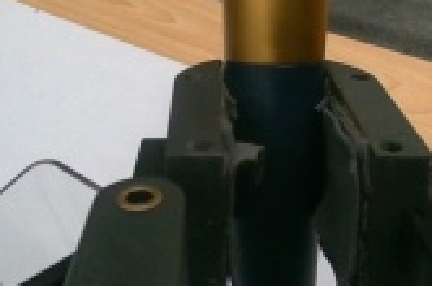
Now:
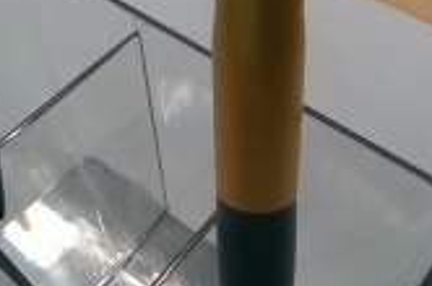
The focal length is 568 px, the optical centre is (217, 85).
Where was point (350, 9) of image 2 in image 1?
hidden
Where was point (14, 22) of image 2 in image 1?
[37, 215]
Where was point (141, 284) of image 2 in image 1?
out of view
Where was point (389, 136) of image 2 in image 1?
hidden
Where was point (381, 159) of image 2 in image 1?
out of view
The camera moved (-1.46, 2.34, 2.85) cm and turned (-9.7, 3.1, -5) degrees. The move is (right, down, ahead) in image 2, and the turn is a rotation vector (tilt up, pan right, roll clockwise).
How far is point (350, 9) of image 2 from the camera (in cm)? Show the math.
Match in image 1: hidden, so can't triangulate
Estimated depth ≈ 28.5 cm
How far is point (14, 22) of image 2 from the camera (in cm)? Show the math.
Match in image 1: (37, 215)
Lens distortion: small
Without the rotation = (37, 215) rotated by (9.7, -3.1, 5) degrees = (0, 101)
Disparity in y = 101 - 22 = 79 px
Pixels from centre = 101 - 85 = 16 px
Depth = (focal length · move down - pixels from centre · move ahead) / disparity = (568 · 2.34 - 16 · 2.85) / 79 = (1329.12 - 45.6) / 79 = 1283.52 / 79 = 16.2 cm
